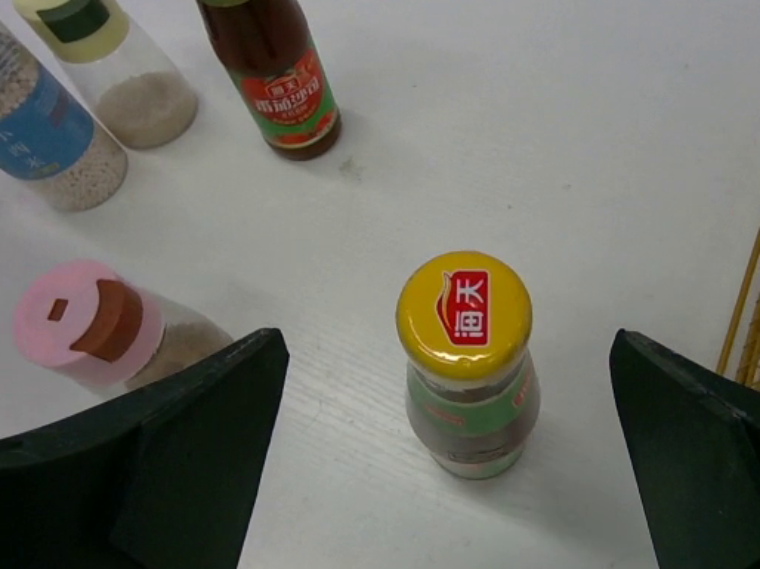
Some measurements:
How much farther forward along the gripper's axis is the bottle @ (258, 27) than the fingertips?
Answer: The bottle @ (258, 27): 19.4 centimeters.
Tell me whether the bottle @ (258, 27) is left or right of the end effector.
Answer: My answer: left.
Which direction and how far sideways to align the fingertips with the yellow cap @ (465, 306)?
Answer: It comes to 0.5 centimeters to the right.
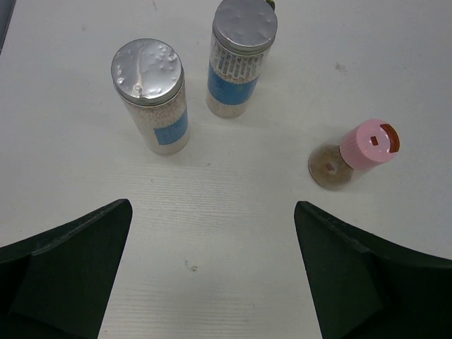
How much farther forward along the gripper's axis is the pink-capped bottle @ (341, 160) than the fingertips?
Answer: The pink-capped bottle @ (341, 160): 12.3 centimeters.
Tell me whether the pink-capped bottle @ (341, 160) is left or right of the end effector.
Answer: My answer: right.
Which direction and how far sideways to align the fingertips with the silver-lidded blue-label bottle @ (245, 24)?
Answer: It comes to 2.4 centimeters to the right.
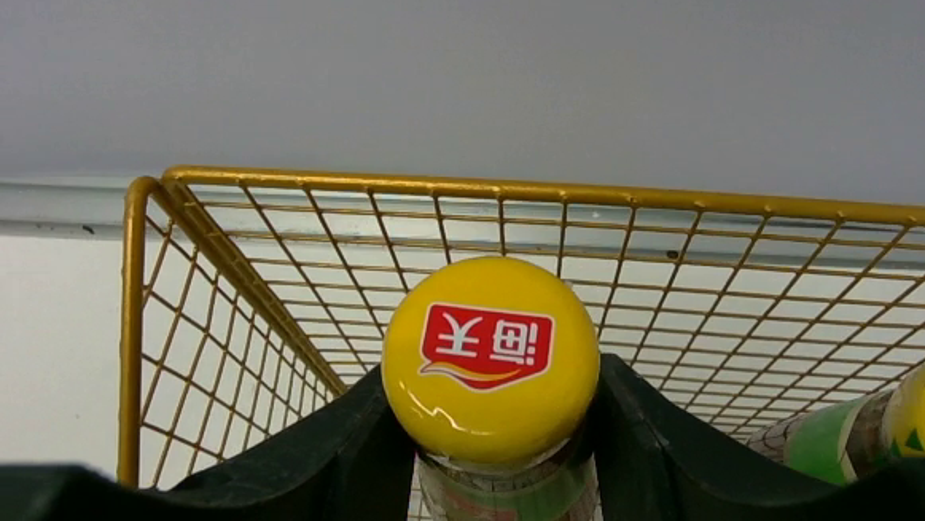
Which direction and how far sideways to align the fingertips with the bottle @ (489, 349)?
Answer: It comes to 0.2 centimeters to the left.
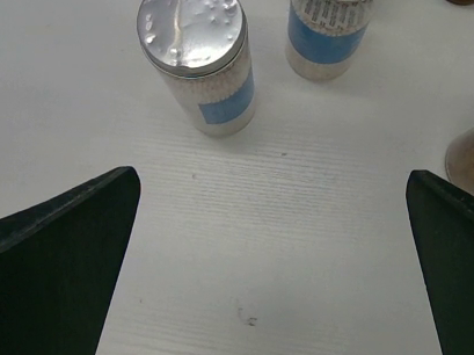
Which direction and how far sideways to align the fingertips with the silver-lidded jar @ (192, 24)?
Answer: It comes to 4.5 centimeters to the left.
